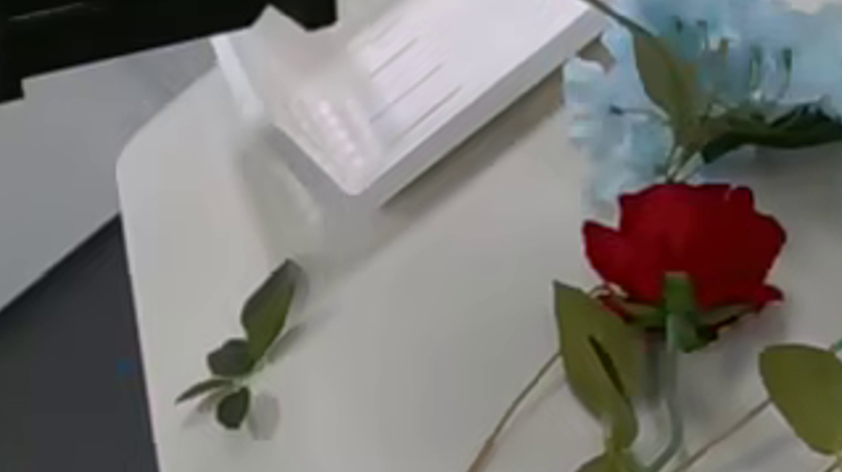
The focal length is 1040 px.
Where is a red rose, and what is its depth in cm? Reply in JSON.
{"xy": [724, 254], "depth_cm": 47.2}
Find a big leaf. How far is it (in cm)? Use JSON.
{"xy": [822, 399], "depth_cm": 39.3}
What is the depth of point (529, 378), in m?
0.572
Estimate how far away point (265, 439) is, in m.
0.679
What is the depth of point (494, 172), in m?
0.706
